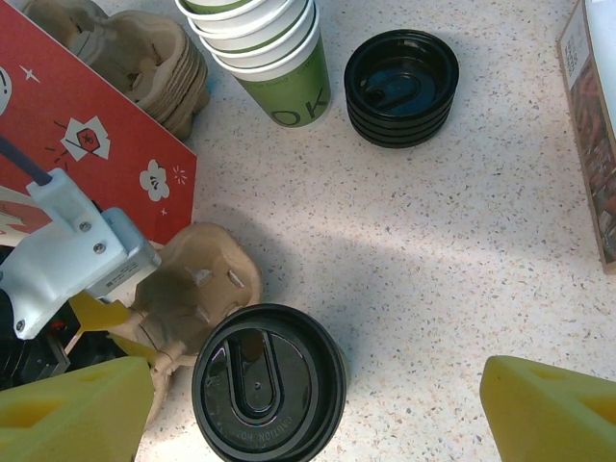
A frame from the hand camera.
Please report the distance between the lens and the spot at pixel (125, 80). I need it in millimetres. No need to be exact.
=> 379 millimeters
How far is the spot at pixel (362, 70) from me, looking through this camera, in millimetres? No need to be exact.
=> 317 millimeters
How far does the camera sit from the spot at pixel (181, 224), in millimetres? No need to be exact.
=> 366 millimeters
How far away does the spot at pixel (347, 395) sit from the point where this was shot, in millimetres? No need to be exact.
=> 296 millimeters
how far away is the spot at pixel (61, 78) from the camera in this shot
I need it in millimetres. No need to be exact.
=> 249 millimeters
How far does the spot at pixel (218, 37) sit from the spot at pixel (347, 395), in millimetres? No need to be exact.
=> 276 millimeters
